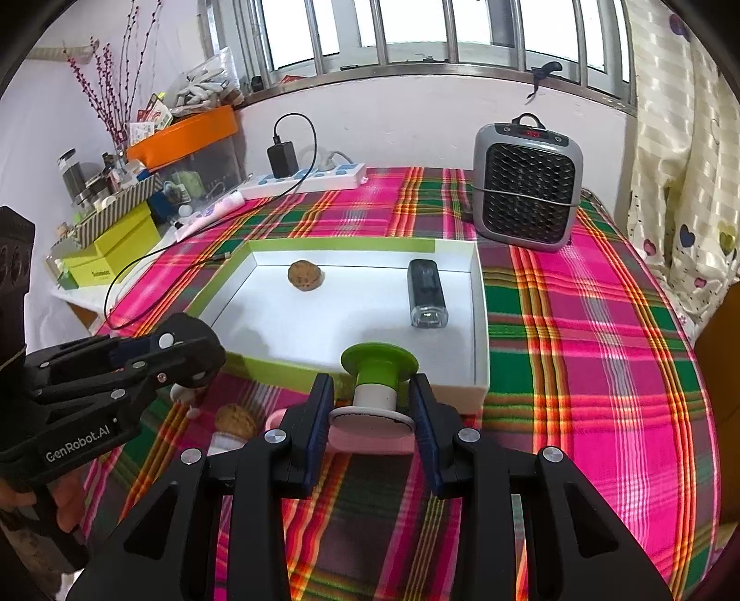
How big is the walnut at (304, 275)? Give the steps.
True size ≈ 3.3 cm
Endpoints: (289, 267), (320, 284)
Size in the image = √((320 − 289)² + (284 − 267)²) = 35 px
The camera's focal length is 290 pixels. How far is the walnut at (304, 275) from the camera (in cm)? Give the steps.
Depth = focal length × true size ÷ size in the image = 290 × 3.3 ÷ 35 = 27.3 cm
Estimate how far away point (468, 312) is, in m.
0.223
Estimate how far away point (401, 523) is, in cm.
12.3
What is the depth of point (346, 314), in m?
0.241
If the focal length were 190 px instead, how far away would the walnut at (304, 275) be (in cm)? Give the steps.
Depth = focal length × true size ÷ size in the image = 190 × 3.3 ÷ 35 = 17.9 cm
